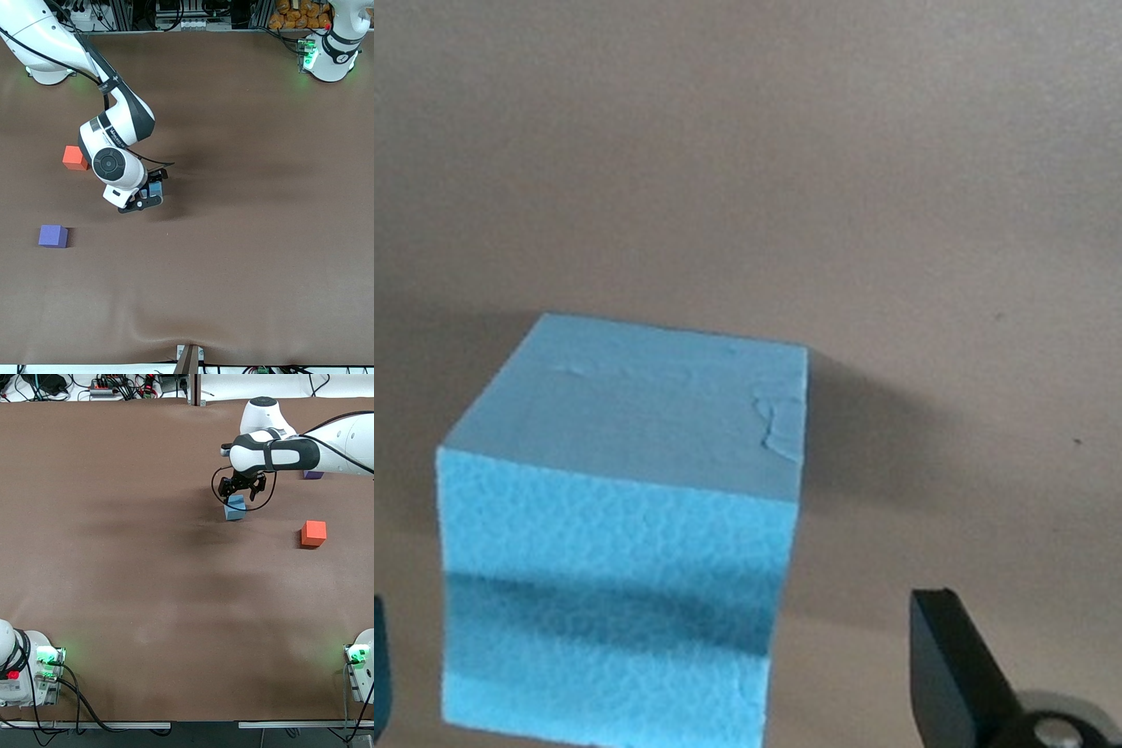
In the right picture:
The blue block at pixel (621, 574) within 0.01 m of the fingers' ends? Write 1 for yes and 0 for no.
0
